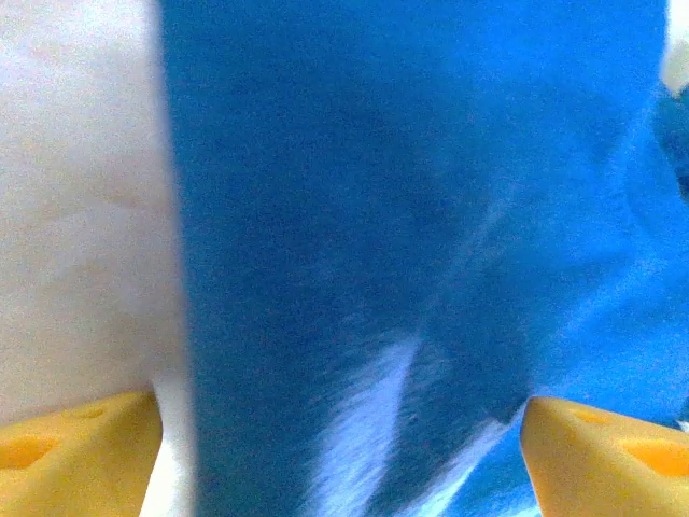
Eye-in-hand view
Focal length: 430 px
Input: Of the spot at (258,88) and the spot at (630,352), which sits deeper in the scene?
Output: Between the spot at (258,88) and the spot at (630,352), the more distant from the lens is the spot at (630,352).
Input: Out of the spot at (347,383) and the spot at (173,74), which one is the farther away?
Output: Seen from the camera, of the spot at (347,383) and the spot at (173,74) the further one is the spot at (347,383).
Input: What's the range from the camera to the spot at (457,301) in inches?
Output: Measured from the camera, the spot at (457,301) is 4.6 inches away.
